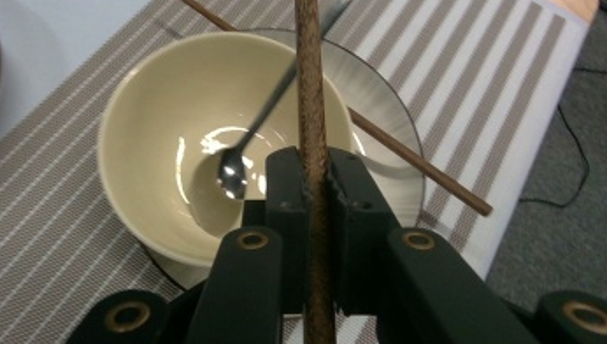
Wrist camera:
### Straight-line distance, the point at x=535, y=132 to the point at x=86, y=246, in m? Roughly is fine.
0.33

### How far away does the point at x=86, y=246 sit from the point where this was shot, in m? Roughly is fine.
0.22

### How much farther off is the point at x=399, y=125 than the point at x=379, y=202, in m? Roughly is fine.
0.17

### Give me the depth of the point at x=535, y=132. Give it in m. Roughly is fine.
0.30

